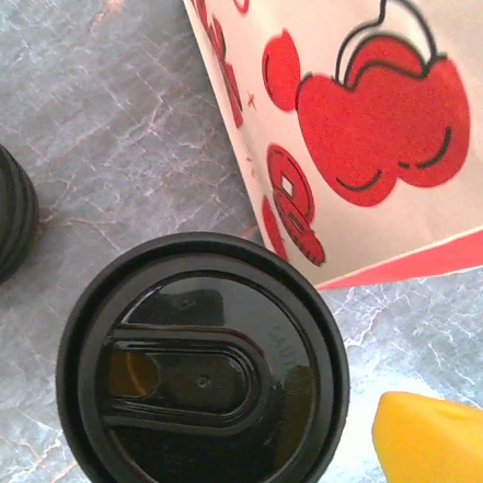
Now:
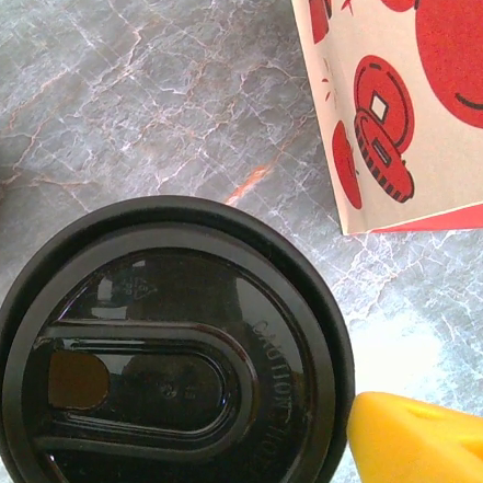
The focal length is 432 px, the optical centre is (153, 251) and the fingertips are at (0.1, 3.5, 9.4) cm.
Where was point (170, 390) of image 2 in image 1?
[205, 381]
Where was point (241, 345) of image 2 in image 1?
[260, 345]
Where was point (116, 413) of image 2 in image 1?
[163, 399]
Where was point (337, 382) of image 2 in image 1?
[335, 375]
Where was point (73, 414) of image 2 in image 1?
[129, 401]
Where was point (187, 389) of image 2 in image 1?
[219, 380]
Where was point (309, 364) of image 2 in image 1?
[313, 361]
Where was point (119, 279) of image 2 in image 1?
[168, 294]
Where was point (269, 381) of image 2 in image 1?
[282, 373]
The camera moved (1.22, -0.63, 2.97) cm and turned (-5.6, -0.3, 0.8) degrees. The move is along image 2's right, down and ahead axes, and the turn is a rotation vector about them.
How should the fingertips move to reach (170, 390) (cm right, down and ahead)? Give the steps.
In image 1: (205, 381)
Lens distortion: small
Without the rotation = (205, 381) rotated by (5.6, 0.3, -0.8) degrees = (208, 335)
Shift in y = 335 − 390 = -55 px
Pixels from centre = 335 − 251 = 84 px
Depth = (focal length × move down − pixels from centre × move ahead) / shift = (432 × (-0.63) − 84 × 2.97) / (-55) = (-272.16 − 249.48) / (-55) = -521.64 / (-55) = 9.5 cm
Right of the camera = (x − centre x) × depth / focal length = (170 − 153) × 9.5 / 432 = 0.4 cm
Down from the camera = (y − centre y) × depth / focal length = (390 − 251) × 9.5 / 432 = 3.1 cm
Offset = (right, down, depth) − fingertips = (0.4, 3.1, 9.5) − (0.1, 3.5, 9.4) = (0.3, -0.4, 0.1) cm
Between the fingers? yes
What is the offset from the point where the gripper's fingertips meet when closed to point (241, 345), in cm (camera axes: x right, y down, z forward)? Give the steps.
In image 1: (260, 345)
Lens distortion: small
Without the rotation = (260, 345) rotated by (5.6, 0.3, -0.8) degrees = (262, 300)
Shift in y = 300 − 345 = -45 px
Pixels from centre = 300 − 251 = 49 px
Depth = (focal length × move down − pixels from centre × move ahead) / shift = (432 × (-0.63) − 49 × 2.97) / (-45) = (-272.16 − 145.53) / (-45) = -417.69 / (-45) = 9.3 cm
Right of the camera = (x − centre x) × depth / focal length = (241 − 153) × 9.3 / 432 = 1.9 cm
Down from the camera = (y − centre y) × depth / focal length = (345 − 251) × 9.3 / 432 = 2.0 cm
Offset = (right, down, depth) − fingertips = (1.9, 2.0, 9.3) − (0.1, 3.5, 9.4) = (1.8, -1.5, -0.1) cm
Between the fingers? maybe
